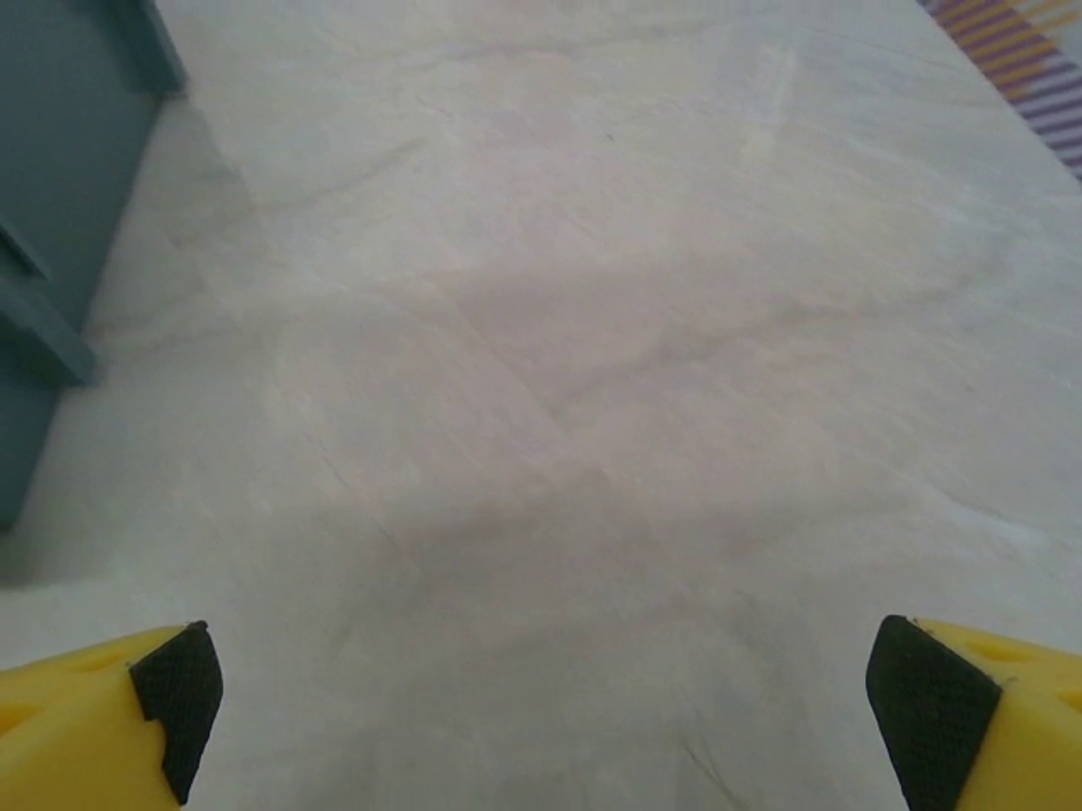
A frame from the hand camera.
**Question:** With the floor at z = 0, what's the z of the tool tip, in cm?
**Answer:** about 5.9 cm

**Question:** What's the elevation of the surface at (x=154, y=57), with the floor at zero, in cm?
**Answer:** about 2.0 cm

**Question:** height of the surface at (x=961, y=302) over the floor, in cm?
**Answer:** about 0.0 cm

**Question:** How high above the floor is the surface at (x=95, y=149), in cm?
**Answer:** about 2.4 cm

